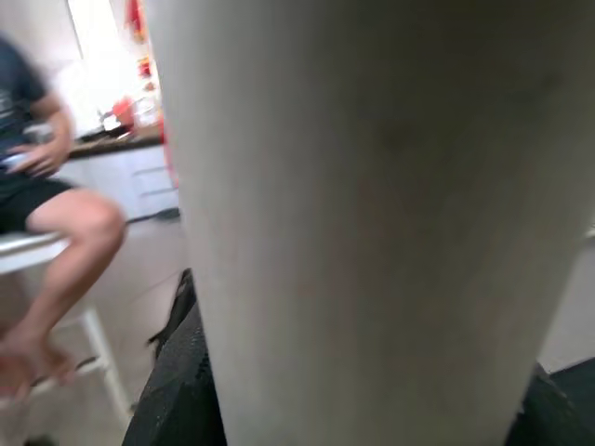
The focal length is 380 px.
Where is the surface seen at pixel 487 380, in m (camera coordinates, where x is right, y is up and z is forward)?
(0.028, -0.024, 0.056)

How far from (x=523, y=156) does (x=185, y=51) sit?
0.134 feet

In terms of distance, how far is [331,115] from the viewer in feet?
0.133

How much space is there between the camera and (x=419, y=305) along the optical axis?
0.047 meters

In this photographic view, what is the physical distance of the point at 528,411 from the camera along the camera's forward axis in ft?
0.207

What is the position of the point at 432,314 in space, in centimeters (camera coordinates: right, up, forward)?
(1.7, -1.2, 4.8)

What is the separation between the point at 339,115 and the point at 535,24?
20 millimetres

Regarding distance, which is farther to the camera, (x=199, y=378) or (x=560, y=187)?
(x=199, y=378)

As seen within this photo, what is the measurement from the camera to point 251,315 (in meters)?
0.056

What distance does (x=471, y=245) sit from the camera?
0.144ft

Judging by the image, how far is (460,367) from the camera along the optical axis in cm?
5.3

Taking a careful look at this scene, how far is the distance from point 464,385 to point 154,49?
6.4 cm

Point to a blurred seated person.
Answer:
[42,199]

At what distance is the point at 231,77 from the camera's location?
0.144 feet

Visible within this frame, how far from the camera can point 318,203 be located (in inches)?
1.76

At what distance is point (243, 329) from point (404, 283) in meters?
0.026
